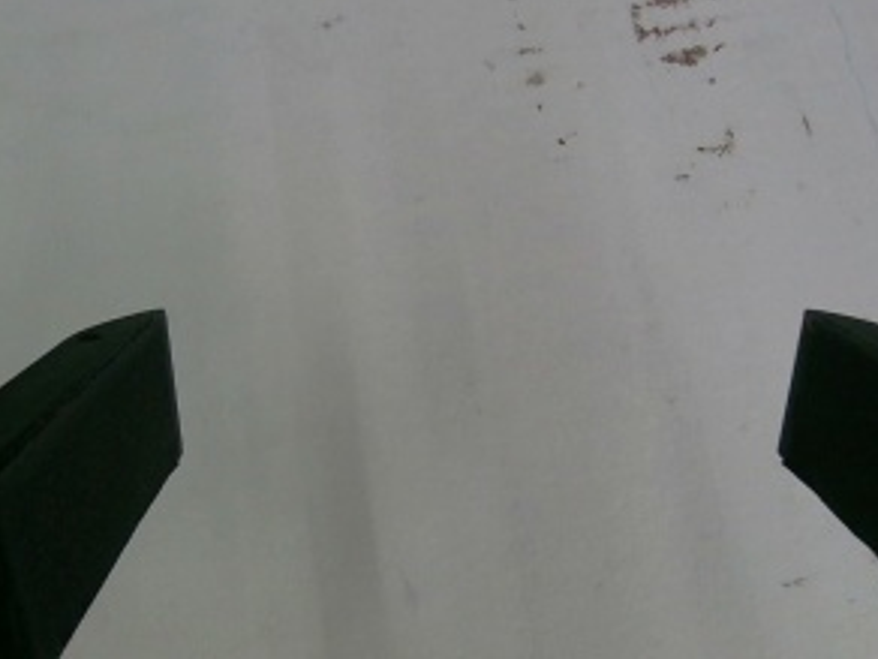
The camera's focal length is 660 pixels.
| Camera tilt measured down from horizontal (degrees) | 78° |
